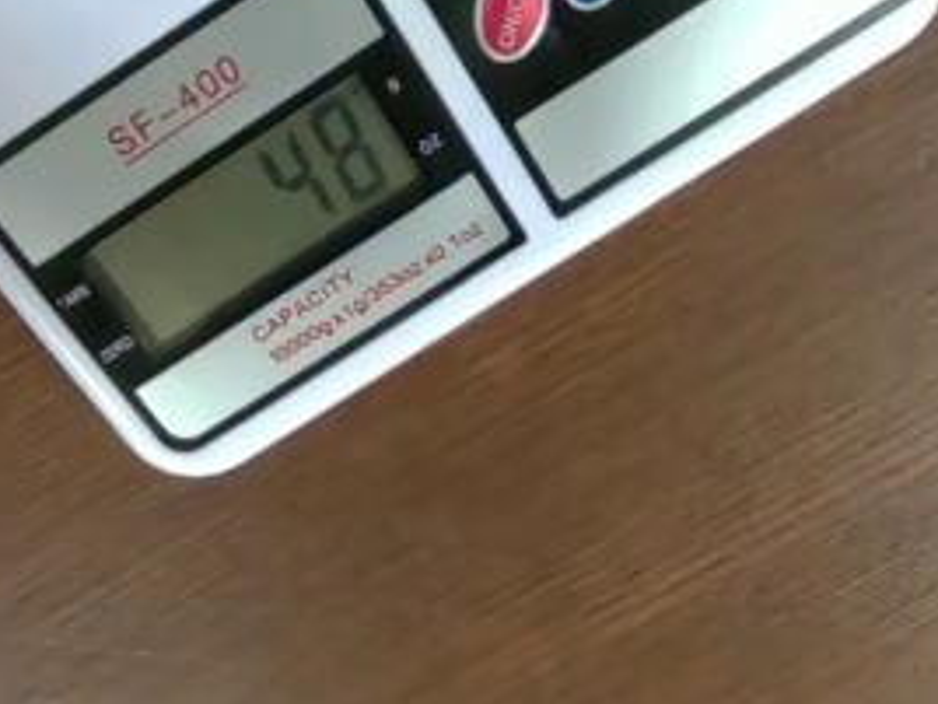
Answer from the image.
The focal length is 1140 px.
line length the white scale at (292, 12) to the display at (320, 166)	0.023 m
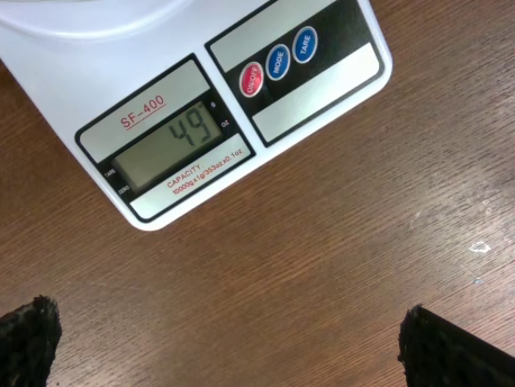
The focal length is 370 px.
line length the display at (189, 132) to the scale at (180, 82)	0.023 m
